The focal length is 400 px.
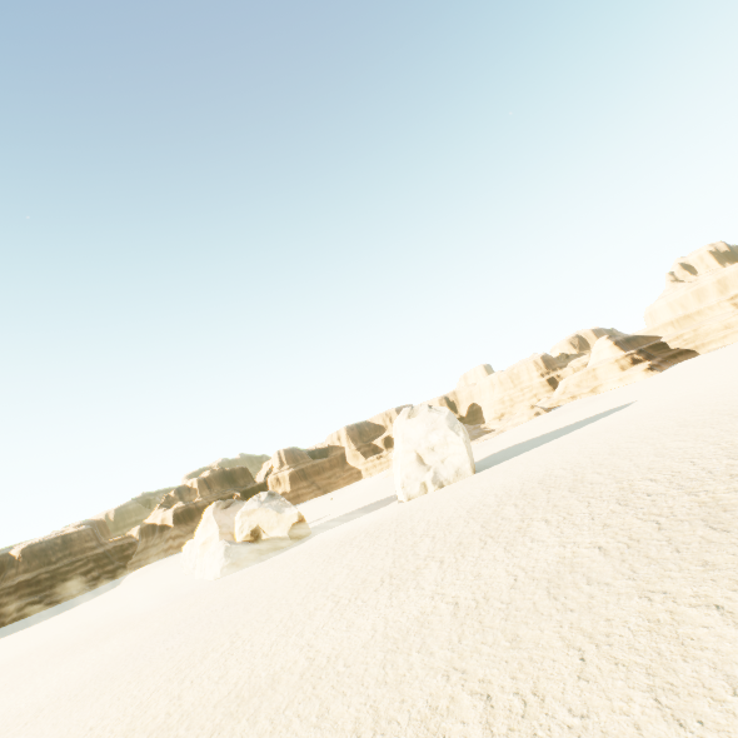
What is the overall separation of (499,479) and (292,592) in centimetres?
1379

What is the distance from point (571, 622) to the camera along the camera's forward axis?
6.87m

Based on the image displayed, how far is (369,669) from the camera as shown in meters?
7.99

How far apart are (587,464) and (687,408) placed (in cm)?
976

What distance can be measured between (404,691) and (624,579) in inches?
183

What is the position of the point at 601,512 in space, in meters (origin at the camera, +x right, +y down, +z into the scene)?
(6.96, 4.34, 11.73)

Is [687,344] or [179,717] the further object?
[687,344]

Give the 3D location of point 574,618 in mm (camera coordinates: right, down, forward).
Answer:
(3676, 4477, 6939)

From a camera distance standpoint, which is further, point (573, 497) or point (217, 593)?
point (217, 593)

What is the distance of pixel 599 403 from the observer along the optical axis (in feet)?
171

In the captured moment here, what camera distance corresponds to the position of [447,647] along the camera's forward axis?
7.67 m

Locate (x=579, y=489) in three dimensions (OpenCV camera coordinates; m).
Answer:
(8.10, 4.69, 15.05)

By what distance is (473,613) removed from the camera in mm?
8615

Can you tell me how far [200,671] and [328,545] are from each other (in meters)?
13.5

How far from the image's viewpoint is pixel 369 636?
31.4 ft

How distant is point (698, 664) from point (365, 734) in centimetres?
482

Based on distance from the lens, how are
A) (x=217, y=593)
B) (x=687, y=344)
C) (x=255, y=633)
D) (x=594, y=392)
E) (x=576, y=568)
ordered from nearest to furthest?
(x=576, y=568) → (x=255, y=633) → (x=217, y=593) → (x=594, y=392) → (x=687, y=344)

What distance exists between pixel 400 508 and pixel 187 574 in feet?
88.0

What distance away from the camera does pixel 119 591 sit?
182 feet

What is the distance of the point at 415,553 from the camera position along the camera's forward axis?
1523 cm

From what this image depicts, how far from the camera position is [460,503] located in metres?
21.6

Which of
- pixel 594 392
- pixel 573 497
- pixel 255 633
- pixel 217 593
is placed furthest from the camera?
pixel 594 392

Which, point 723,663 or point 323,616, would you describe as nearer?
point 723,663
